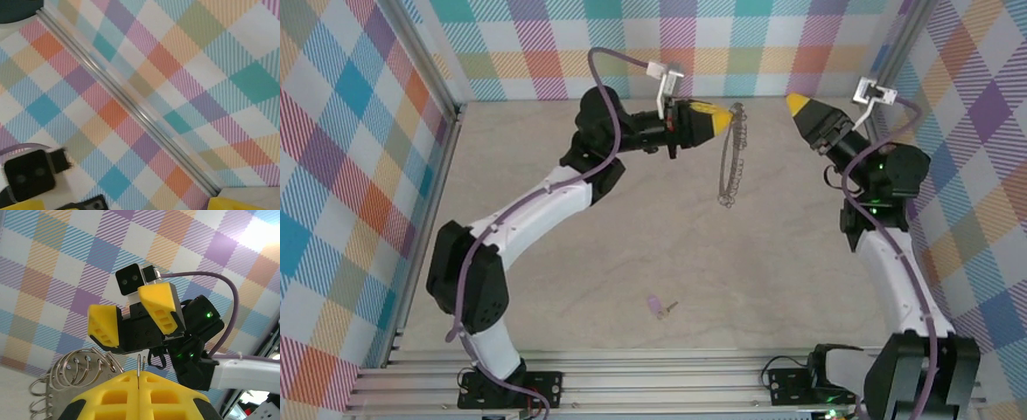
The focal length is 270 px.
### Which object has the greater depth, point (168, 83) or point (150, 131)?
I'd go with point (150, 131).

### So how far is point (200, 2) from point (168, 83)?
approx 28.1 cm

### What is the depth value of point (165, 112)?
Depth: 90.6 cm.

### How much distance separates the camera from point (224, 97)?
Roughly 68.1 cm.

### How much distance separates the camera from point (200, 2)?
Its depth is about 55.0 cm.

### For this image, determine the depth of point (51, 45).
97.1 cm.

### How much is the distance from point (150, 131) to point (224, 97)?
roughly 37.9 cm

